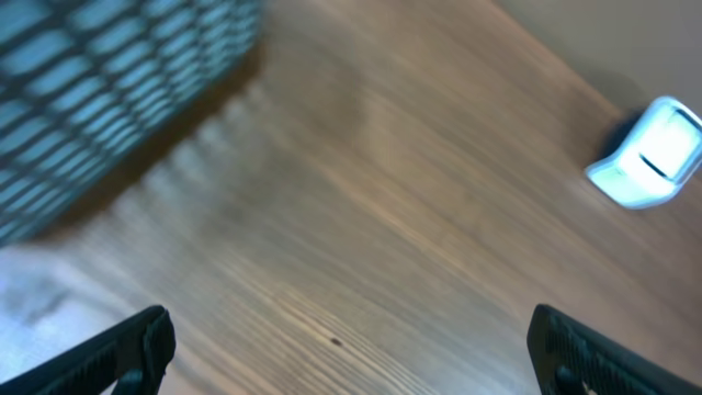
Is the spot at (359, 125) more distant from the camera than 0.83 m? Answer: No.
Is the spot at (604, 148) less than 1 m away from where the picture was taken? Answer: Yes.
Which one is closer to the lens, the spot at (342, 148) or the spot at (177, 82), in this image? Answer: spot at (177, 82)
What's the camera's distance to the spot at (308, 260) in metres? Round it. Leave out the unit. Answer: 0.39
Tell me the distance from the viewpoint to the spot at (546, 204). I need it in metres. Round it. Leave out the unit. Answer: 0.49
